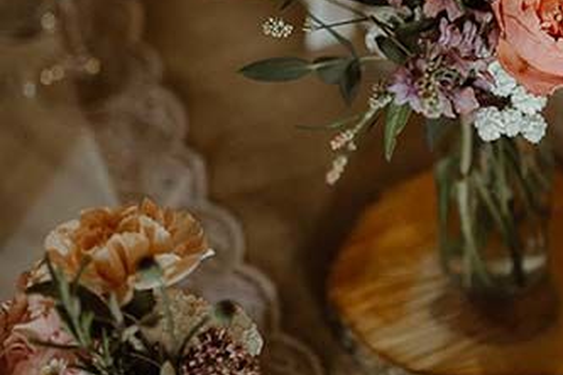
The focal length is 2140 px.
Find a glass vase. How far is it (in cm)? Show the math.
Position in the image: (494, 213)
Opposite edges: (491, 142), (497, 296)
Apparent size = sqrt((497 - 491)^2 + (296 - 142)^2) = 154 px
Real size: about 8.0 cm
Distance from the camera = focal length * real size / apparent size = 2140 * 8.0 / 154 = 111.2 cm
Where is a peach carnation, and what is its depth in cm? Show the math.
Position in the image: (127, 245)
Opposite edges: (46, 250), (207, 240)
Apparent size = sqrt((207 - 46)^2 + (250 - 240)^2) = 161 px
Real size: about 7.1 cm
Distance from the camera = focal length * real size / apparent size = 2140 * 7.1 / 161 = 94.4 cm
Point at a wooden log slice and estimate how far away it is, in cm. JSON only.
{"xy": [470, 330], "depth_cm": 113.6}
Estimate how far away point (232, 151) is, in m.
1.278
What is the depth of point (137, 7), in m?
1.391
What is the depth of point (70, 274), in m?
0.928
